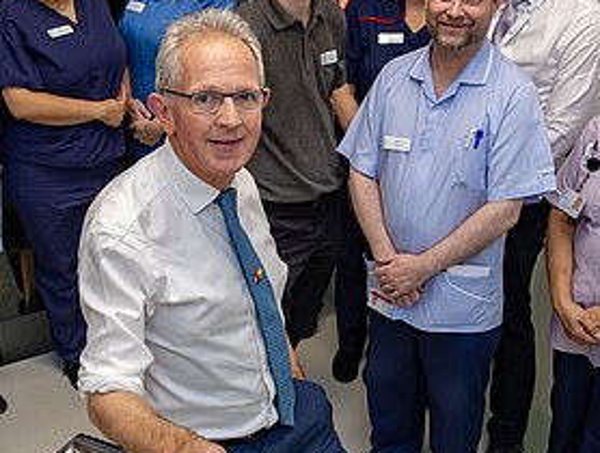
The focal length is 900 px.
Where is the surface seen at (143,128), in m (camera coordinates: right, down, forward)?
(-0.60, -0.37, 3.41)

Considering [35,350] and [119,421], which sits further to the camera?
[35,350]

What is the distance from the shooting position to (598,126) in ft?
9.03

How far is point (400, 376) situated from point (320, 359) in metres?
1.05

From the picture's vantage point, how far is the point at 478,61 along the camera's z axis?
2.66 meters

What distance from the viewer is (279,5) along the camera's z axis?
3.11 meters

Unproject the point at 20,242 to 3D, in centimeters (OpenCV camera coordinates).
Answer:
(-121, 7, 378)

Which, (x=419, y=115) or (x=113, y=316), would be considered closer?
(x=113, y=316)

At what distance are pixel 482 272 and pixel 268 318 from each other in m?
0.93

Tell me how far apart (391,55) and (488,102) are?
91 cm

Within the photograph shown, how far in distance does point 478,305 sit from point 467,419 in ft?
1.36

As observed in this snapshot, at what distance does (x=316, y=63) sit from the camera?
3.19m

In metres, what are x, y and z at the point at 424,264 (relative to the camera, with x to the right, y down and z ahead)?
(0.36, 0.11, 2.69)

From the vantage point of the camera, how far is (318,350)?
4.09m

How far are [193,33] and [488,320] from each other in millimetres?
1401

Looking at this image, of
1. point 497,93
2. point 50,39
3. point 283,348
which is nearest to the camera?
point 283,348

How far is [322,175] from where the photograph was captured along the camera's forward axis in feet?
10.6

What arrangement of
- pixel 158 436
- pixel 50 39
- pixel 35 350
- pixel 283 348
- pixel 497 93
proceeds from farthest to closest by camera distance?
pixel 35 350 → pixel 50 39 → pixel 497 93 → pixel 283 348 → pixel 158 436

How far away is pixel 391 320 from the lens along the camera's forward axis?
293 cm

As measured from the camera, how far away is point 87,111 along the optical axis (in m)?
3.25

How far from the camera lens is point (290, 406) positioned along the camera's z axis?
6.98 ft

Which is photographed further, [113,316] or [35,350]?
[35,350]

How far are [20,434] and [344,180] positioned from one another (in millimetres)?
1627
